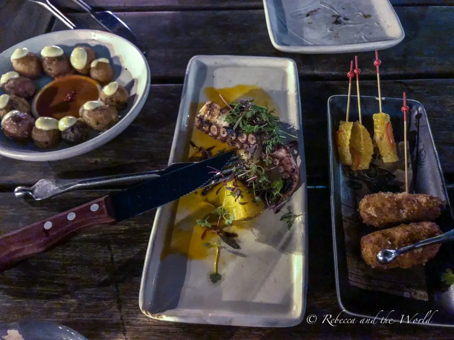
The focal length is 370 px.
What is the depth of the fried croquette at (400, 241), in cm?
35.6
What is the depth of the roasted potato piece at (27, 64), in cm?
46.0
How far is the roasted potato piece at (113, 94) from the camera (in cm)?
43.3
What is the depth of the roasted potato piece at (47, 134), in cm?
40.9
